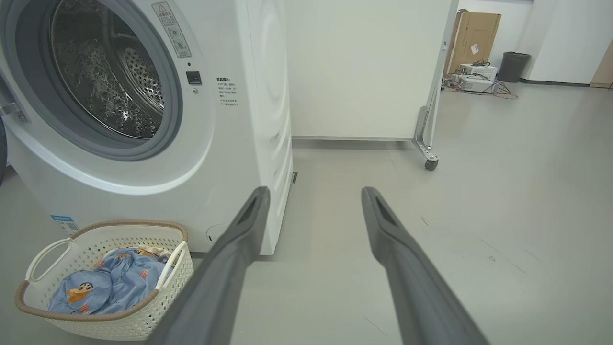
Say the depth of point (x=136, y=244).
60.3 centimeters.
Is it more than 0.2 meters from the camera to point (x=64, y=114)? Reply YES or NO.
YES.
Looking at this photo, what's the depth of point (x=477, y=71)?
245.0 centimeters.
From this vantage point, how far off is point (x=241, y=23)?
34.5 centimeters.
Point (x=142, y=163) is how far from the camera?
50.9 centimeters.
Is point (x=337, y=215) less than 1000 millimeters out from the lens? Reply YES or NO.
YES.
